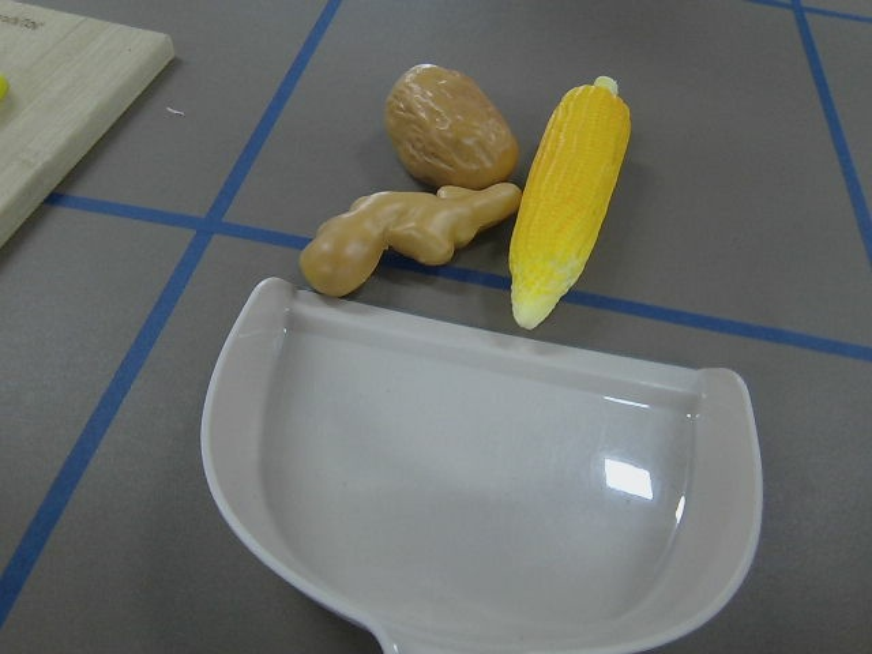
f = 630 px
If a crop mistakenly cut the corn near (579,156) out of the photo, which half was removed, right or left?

right

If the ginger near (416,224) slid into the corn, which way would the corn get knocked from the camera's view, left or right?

right

